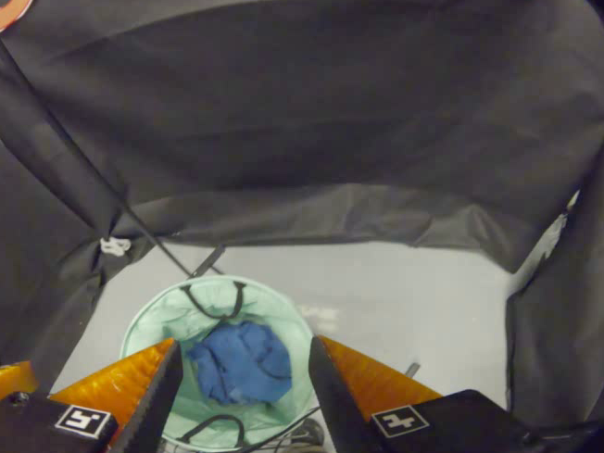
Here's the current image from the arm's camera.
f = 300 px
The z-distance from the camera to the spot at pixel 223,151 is 699 millimetres.
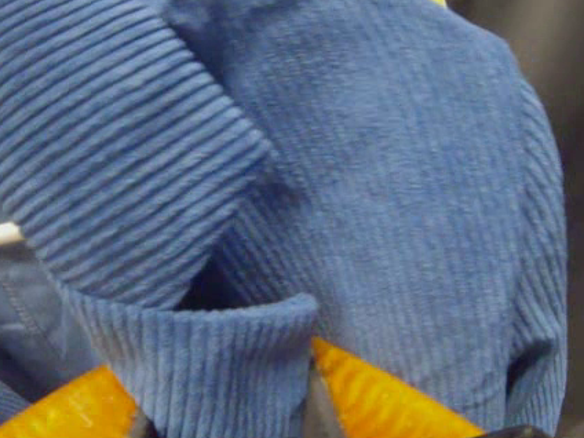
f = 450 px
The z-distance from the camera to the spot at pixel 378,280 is 111 millimetres.
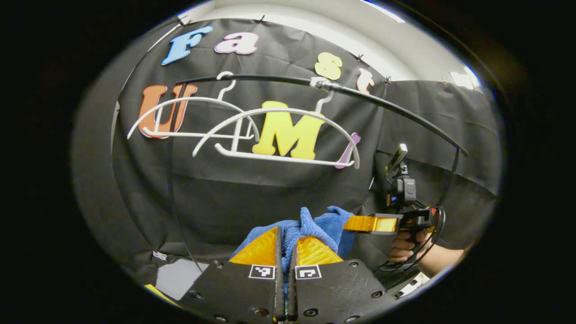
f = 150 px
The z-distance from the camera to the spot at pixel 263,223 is 806 millimetres.
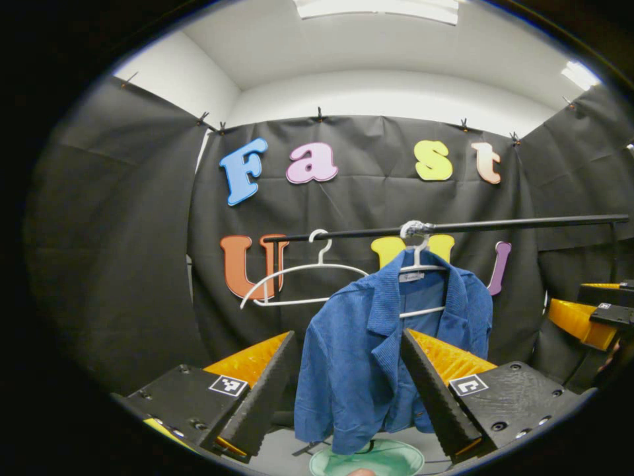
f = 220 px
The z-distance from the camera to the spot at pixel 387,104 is 1211 millimetres.
